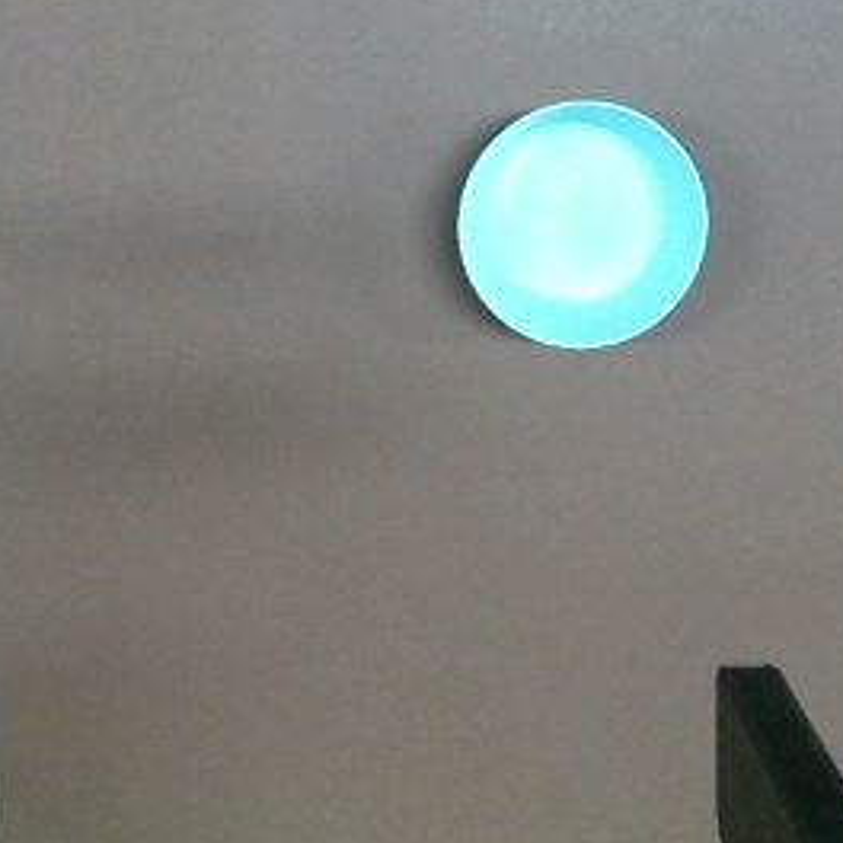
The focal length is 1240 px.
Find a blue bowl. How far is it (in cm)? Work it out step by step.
Position in the image: (579, 212)
Edges: (458, 225), (707, 225)
Apparent size = 707 − 458 = 249 px
Real size ≈ 12.3 cm
Depth = focal length × real size ÷ apparent size = 1240 × 12.3 ÷ 249 = 61.3 cm
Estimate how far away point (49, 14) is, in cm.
61.5
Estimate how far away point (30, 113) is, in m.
0.623
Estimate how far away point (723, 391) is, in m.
0.657
